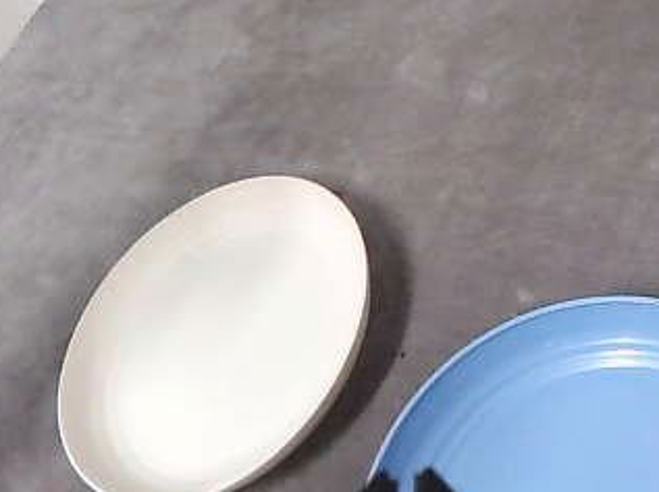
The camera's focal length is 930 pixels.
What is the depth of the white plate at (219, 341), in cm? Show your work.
True size ≈ 19.8 cm
Edge pixels: (81, 479), (350, 210)
Size in pixels = √((350 - 81)² + (479 - 210)²) = 380 px
Distance from the camera = focal length · true size / size in pixels = 930 · 19.8 / 380 = 48.5 cm
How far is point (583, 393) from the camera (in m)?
0.402
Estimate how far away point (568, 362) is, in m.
0.409
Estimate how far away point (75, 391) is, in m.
0.531
